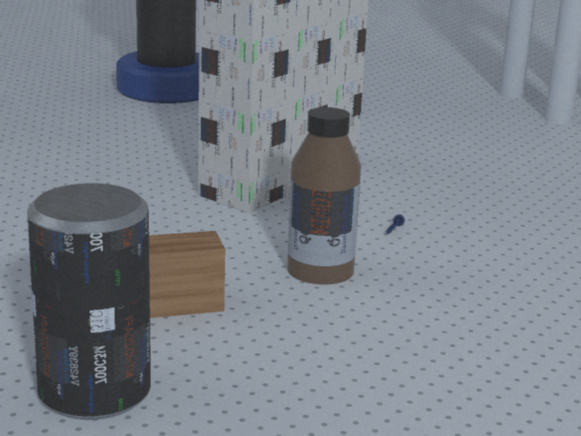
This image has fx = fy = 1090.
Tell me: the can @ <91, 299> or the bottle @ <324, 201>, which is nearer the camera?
the can
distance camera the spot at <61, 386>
61.0 centimetres
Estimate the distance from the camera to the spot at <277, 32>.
88.1 centimetres
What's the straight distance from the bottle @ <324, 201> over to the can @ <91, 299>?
23.1 centimetres
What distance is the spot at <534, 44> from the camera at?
153.1 centimetres
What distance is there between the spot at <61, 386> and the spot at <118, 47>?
87.8 centimetres
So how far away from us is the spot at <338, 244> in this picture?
78.5 centimetres
